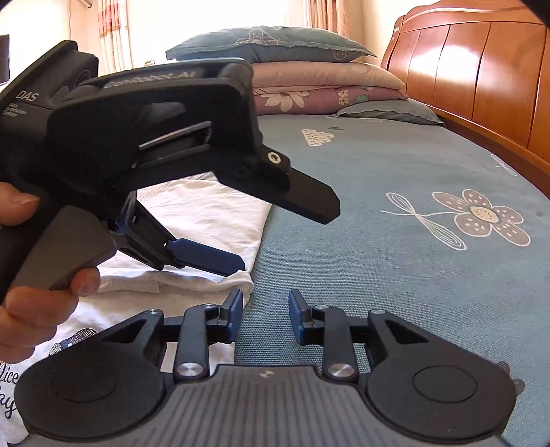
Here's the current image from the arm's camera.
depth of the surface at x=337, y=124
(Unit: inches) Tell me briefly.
Along the camera's viewing axis, the surface at x=337, y=124 is 24.8 inches out.
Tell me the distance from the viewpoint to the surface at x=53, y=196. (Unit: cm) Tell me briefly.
From where the picture was taken, the surface at x=53, y=196 is about 7.6 centimeters away.
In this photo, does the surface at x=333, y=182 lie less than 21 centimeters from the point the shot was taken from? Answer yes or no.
No.
